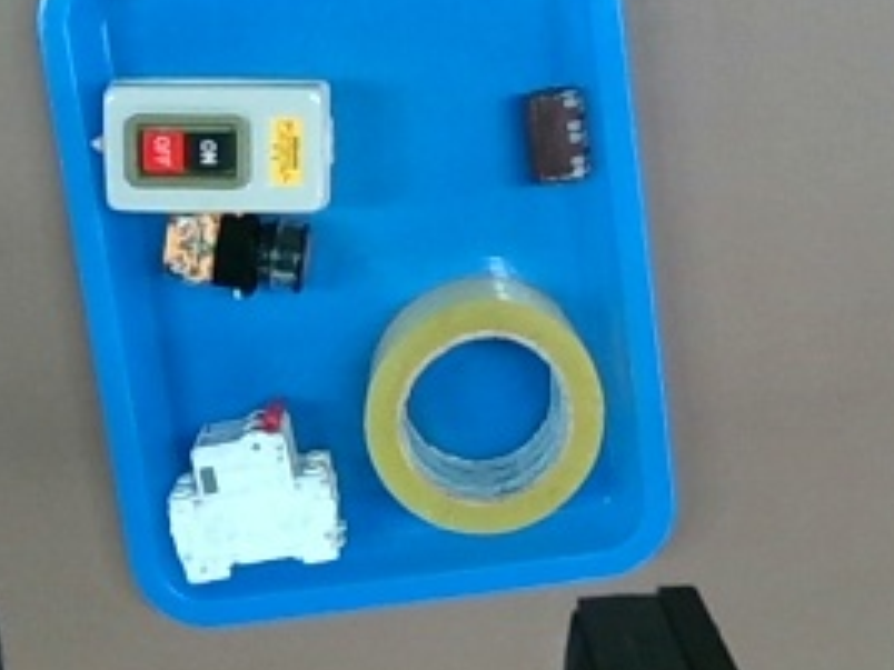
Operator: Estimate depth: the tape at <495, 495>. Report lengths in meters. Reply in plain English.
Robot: The depth of the tape at <495, 495> is 0.607 m.
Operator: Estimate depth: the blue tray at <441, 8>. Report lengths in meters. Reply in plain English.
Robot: The depth of the blue tray at <441, 8> is 0.613 m.
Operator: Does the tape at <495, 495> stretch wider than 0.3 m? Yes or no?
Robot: No
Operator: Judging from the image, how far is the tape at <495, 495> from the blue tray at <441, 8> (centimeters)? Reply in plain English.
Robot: The direct distance between the tape at <495, 495> and the blue tray at <441, 8> works out to 23.1 cm.
